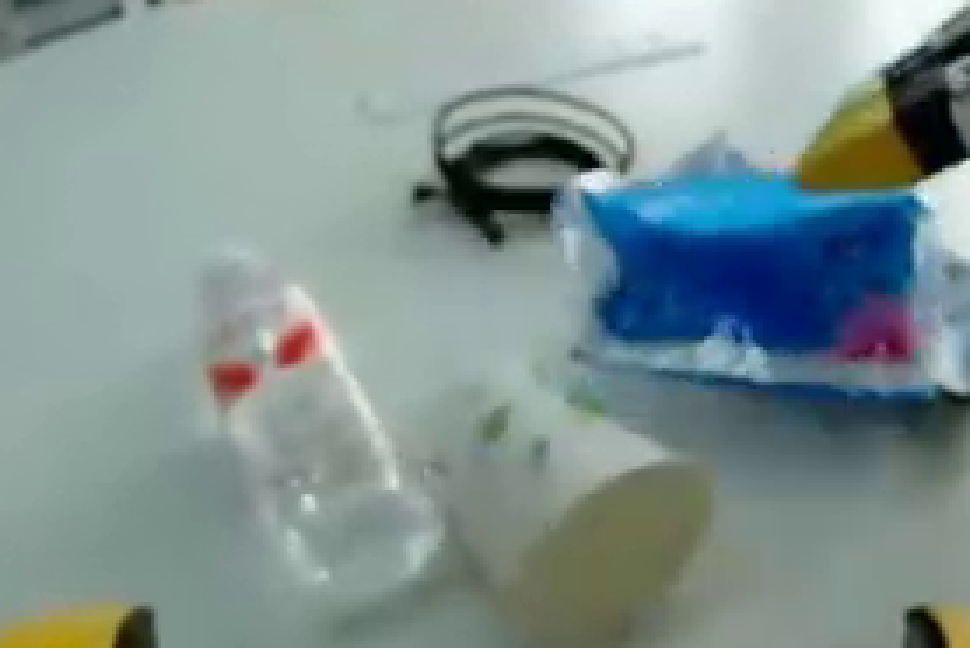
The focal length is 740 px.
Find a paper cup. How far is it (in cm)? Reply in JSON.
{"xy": [583, 516], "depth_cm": 18.5}
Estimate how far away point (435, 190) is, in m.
0.40
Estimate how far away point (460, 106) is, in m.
0.52
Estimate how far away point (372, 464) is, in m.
0.22
